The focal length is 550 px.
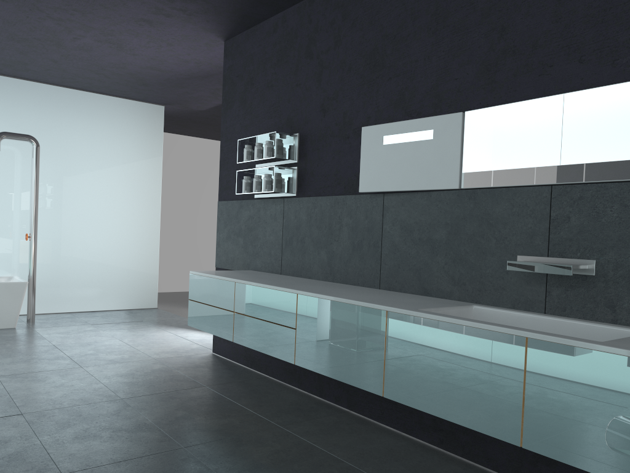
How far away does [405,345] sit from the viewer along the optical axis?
10.5 feet

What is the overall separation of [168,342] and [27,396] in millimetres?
2581

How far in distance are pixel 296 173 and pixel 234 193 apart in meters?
1.24

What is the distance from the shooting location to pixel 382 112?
444 centimetres

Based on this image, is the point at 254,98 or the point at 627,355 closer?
the point at 627,355

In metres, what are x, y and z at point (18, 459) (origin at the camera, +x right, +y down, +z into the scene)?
(-1.88, 1.34, 3.46)

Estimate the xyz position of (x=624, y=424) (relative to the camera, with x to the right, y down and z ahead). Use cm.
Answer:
(128, 72, 225)

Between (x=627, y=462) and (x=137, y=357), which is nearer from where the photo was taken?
(x=627, y=462)

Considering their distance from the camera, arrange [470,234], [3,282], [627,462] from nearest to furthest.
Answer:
[627,462]
[470,234]
[3,282]

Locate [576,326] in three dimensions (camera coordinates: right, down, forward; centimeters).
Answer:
(146, 44, 306)

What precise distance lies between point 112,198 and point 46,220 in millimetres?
1142

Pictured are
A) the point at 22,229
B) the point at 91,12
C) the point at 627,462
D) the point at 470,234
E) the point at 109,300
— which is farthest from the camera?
the point at 109,300

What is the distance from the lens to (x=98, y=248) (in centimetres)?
953

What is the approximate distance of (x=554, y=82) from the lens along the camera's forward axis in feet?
10.8

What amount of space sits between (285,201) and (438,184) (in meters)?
1.96

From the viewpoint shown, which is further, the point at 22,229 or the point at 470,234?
the point at 22,229

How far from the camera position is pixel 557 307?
10.6ft

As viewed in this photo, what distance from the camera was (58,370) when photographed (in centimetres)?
560

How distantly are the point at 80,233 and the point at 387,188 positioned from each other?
6.85 m

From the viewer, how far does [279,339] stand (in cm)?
424

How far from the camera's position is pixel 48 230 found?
9026 millimetres

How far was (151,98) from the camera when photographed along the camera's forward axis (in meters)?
9.63

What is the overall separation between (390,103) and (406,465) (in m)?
2.71
